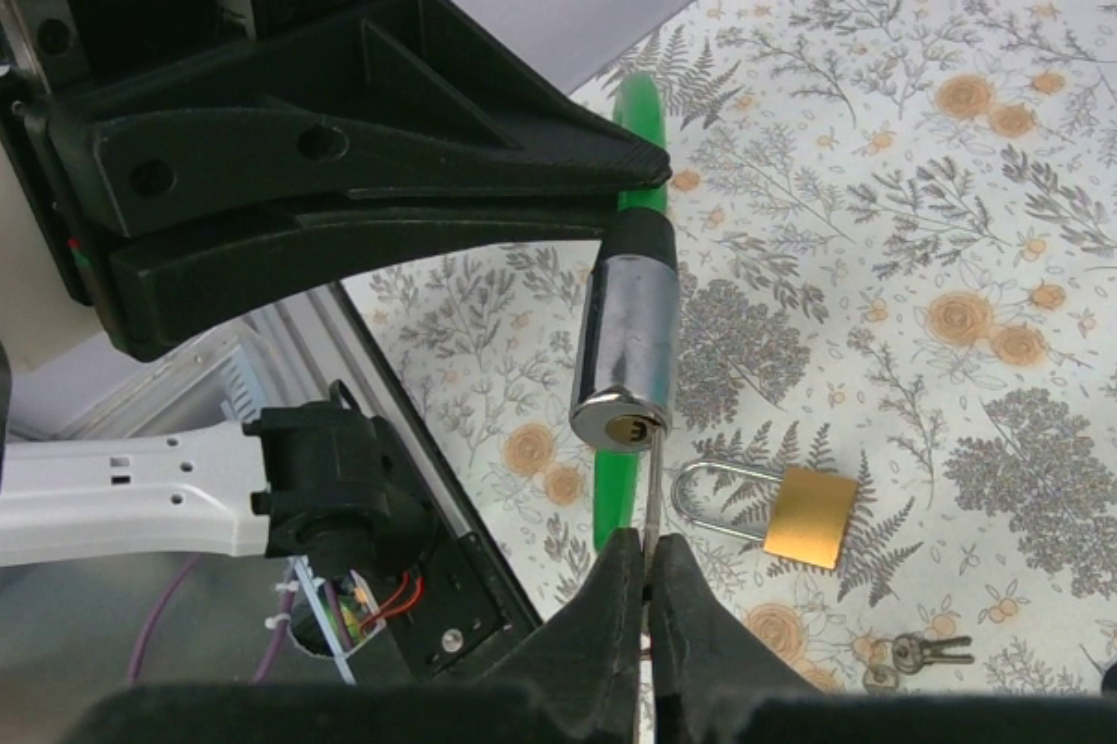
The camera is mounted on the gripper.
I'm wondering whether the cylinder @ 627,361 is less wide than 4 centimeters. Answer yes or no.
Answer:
yes
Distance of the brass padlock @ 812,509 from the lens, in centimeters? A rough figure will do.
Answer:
48 centimeters
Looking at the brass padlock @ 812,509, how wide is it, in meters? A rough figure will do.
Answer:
0.05 meters
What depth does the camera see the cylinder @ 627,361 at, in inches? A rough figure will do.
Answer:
6 inches
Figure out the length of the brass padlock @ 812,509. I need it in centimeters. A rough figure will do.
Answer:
12 centimeters
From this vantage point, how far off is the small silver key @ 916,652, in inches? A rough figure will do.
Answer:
18 inches
